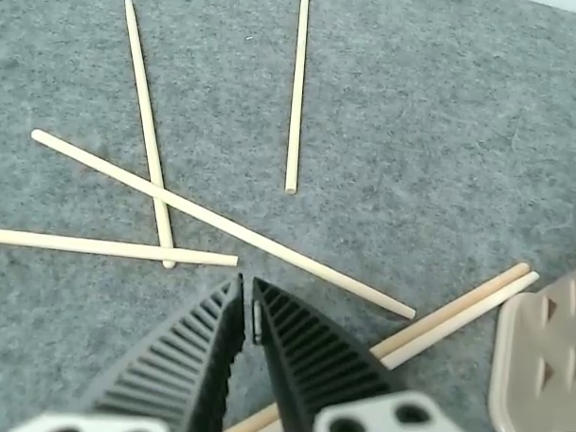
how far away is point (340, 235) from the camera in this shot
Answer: 0.211 meters
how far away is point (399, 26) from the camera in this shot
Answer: 0.303 meters
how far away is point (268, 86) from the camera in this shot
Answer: 0.254 meters
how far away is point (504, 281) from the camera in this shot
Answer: 0.209 meters
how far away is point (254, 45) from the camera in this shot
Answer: 0.270 meters
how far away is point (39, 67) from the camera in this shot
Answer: 0.237 meters
